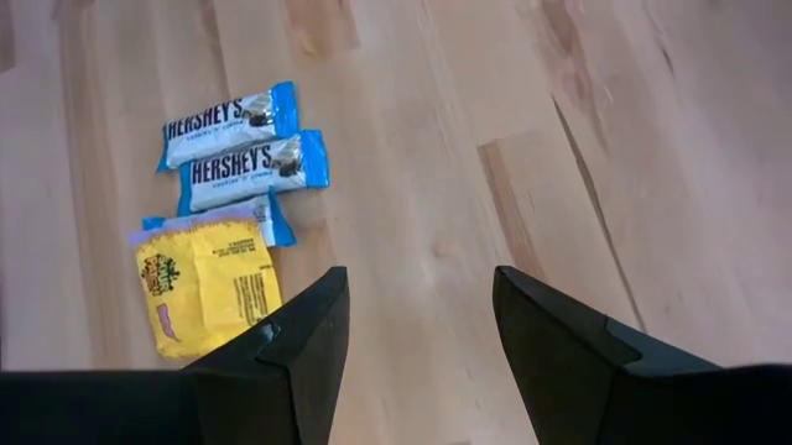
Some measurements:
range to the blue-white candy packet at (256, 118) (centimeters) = 22.7
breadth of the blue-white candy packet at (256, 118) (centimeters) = 2.9
